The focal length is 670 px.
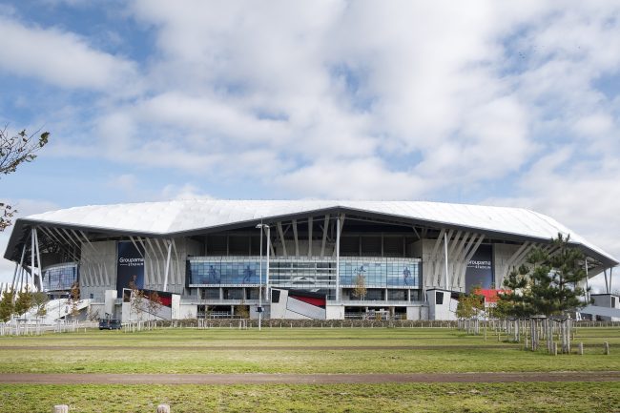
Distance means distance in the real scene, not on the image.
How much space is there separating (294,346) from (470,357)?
11.3 m

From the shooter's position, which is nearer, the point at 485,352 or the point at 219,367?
the point at 219,367

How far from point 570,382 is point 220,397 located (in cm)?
1028

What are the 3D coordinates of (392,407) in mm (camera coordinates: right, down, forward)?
(1849, 4511, 14914)

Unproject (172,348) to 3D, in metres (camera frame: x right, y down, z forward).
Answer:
(-7.16, 7.38, 34.56)

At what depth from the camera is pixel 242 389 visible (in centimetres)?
1772

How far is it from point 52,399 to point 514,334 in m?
40.7

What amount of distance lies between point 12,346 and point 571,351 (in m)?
30.0

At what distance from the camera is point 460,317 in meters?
70.5

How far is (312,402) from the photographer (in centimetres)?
1566

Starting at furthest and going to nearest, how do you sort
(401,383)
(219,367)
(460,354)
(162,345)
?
(162,345) → (460,354) → (219,367) → (401,383)

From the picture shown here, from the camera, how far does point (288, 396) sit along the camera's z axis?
16.5 metres

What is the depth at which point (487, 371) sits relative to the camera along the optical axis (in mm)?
22375

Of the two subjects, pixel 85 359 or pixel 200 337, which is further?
pixel 200 337

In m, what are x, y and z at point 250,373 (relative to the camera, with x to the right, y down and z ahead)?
(-1.94, 5.42, 21.61)

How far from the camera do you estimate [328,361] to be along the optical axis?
84.4 ft

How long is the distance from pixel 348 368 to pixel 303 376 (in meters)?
2.82

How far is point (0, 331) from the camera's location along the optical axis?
59.5 meters

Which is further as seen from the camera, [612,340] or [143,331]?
[143,331]

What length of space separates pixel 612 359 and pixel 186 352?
18.7 metres

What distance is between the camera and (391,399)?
52.9 ft

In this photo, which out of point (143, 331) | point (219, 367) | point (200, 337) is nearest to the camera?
point (219, 367)

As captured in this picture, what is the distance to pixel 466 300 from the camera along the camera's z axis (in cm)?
6862
